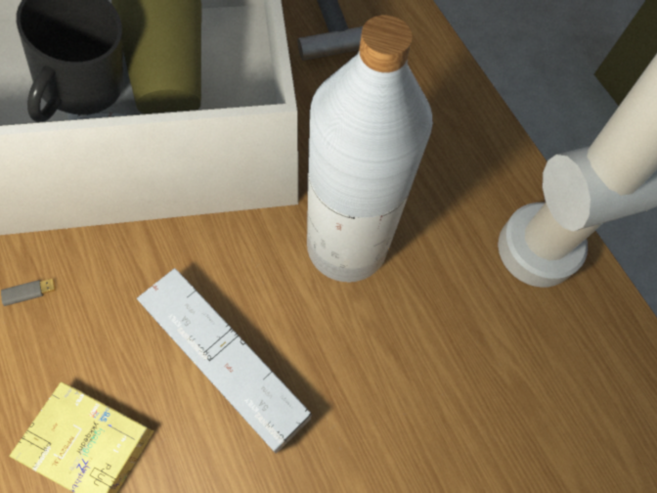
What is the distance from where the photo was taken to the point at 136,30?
557mm

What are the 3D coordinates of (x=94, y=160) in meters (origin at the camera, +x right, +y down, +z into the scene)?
(-0.204, -0.075, 0.510)

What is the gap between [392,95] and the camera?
360 millimetres

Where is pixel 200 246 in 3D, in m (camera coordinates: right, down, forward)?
(-0.135, 0.001, 0.614)

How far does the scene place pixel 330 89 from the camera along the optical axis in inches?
15.16

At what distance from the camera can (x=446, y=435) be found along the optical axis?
0.55 m

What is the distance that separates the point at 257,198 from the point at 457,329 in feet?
0.82

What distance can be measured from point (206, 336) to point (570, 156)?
358 millimetres

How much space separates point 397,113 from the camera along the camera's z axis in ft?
1.21

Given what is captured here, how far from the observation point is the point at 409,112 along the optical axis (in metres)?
0.38

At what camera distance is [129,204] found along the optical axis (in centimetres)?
58.9

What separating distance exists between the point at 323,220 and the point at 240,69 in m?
0.30

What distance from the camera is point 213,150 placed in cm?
51.9

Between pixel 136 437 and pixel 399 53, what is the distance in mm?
391

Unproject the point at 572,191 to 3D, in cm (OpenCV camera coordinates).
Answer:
(20.5, -4.6, 47.3)

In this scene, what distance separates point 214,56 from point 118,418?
1.426ft

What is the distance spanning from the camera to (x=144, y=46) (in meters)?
0.55

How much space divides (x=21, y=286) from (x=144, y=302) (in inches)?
5.31
